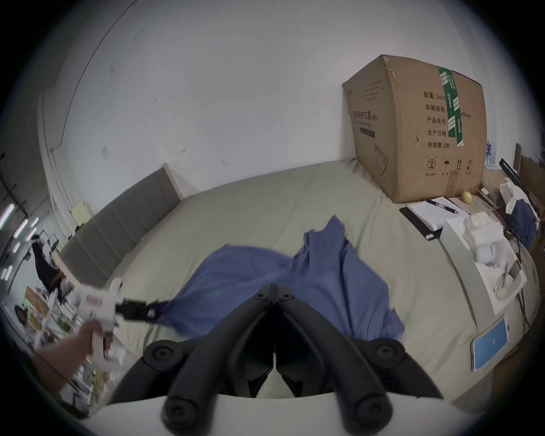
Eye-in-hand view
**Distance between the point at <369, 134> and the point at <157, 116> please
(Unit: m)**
Around 1.553 m.

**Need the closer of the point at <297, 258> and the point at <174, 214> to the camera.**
The nearer one is the point at <297, 258>.

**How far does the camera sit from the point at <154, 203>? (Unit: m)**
Roughly 1.077 m from the viewpoint.

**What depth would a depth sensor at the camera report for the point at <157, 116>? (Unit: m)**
0.971 m, roughly.

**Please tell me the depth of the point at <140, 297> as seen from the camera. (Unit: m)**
0.431 m, roughly.

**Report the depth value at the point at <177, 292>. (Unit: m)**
The depth is 0.419 m.

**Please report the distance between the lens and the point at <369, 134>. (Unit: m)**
I'd say 0.579 m.

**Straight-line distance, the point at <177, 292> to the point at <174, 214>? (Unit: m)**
~0.828 m

